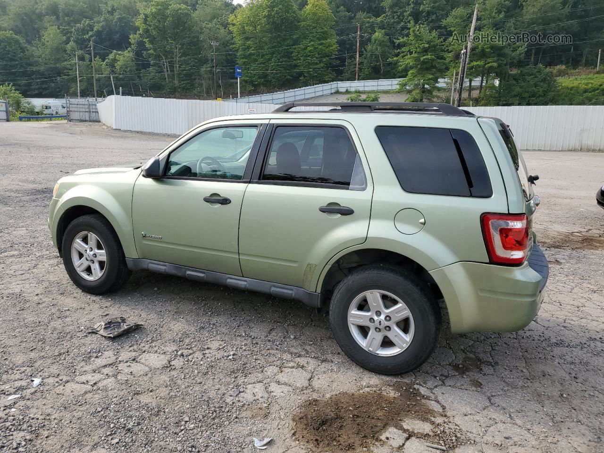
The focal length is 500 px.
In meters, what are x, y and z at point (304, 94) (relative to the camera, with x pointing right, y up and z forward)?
(0.27, 17.02, 64.12)

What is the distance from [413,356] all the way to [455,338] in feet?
3.01

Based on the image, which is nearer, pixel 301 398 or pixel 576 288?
pixel 301 398

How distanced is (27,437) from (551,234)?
7.31 m

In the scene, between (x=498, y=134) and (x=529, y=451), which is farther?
(x=498, y=134)

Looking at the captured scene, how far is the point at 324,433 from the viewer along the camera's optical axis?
9.52ft

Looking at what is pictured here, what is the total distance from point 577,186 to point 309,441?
39.6ft

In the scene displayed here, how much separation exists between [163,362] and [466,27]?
239 feet

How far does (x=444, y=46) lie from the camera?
6006 cm

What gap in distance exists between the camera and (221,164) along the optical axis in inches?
171

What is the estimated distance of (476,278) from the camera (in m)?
3.25

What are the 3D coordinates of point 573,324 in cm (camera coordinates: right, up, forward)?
(242, -88, 442)

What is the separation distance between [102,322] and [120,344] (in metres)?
0.44

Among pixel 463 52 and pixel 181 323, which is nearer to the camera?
pixel 181 323

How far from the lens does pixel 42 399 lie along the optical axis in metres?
3.17

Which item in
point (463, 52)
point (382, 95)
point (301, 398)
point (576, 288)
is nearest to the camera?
point (301, 398)

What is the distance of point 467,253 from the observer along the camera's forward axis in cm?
324

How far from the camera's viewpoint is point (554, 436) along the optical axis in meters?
2.89

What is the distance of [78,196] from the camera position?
15.7 ft

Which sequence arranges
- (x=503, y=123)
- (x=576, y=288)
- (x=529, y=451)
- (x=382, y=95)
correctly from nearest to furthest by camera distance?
(x=529, y=451)
(x=503, y=123)
(x=576, y=288)
(x=382, y=95)

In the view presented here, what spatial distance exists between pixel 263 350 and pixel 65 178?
9.31ft

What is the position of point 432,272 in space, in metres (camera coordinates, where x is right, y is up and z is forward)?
(0.87, -0.31, 3.32)

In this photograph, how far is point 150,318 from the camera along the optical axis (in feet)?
14.5
